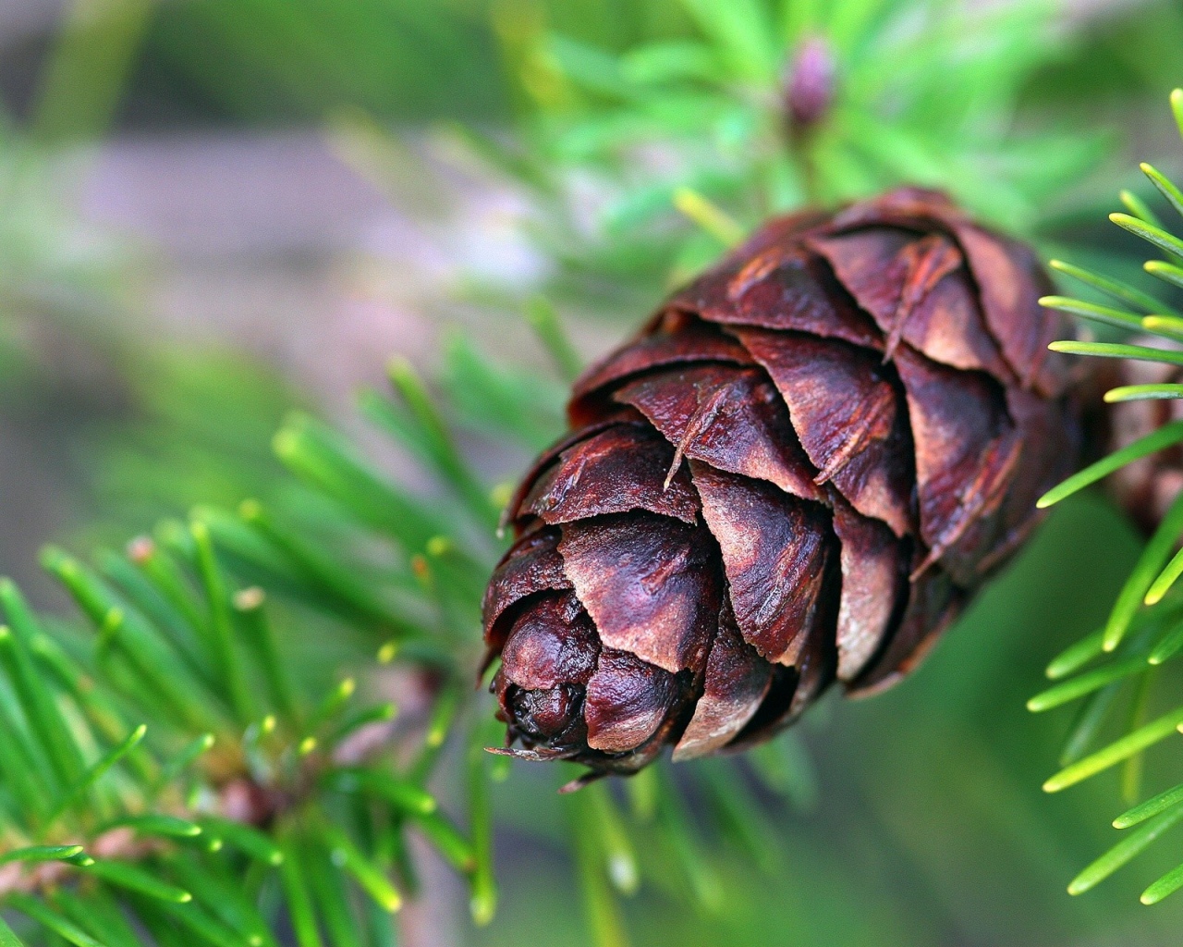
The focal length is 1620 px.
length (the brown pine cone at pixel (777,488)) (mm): 32
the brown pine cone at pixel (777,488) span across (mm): 19
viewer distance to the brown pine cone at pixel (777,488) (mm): 70
